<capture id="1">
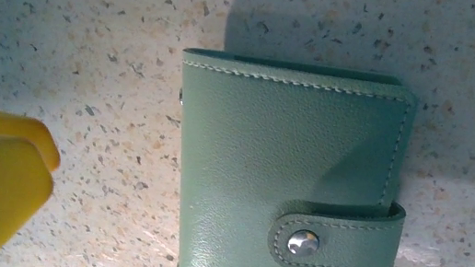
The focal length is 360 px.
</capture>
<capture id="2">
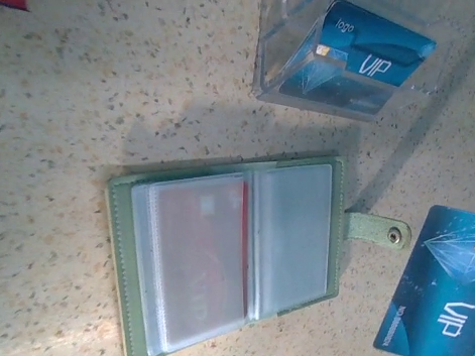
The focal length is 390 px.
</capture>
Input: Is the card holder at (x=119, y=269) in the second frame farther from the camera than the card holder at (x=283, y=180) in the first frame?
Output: Yes.
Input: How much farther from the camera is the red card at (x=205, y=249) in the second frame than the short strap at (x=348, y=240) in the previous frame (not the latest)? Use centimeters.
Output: 10.0 cm.
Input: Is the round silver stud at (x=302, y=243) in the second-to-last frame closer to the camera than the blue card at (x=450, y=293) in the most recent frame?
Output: Yes.
